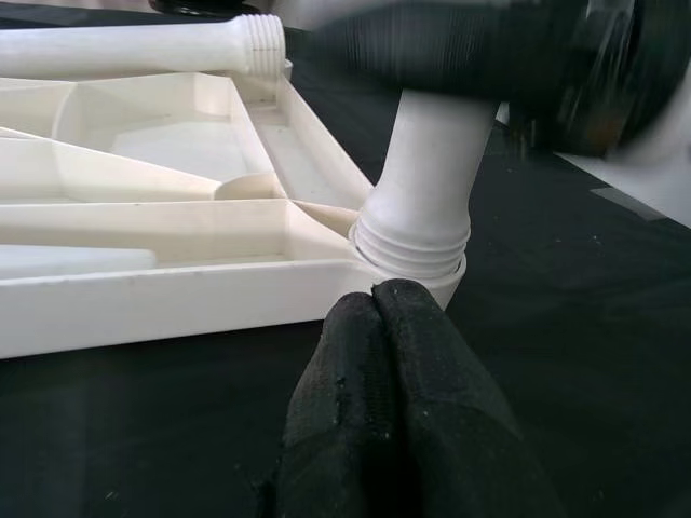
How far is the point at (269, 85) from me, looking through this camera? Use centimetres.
38.5 cm
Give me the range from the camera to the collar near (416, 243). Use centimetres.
17.4 cm
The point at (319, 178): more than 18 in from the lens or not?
No
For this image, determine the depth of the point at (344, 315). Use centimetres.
8.2 cm
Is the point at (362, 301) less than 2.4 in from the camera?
No
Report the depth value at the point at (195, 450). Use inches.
5.8 in
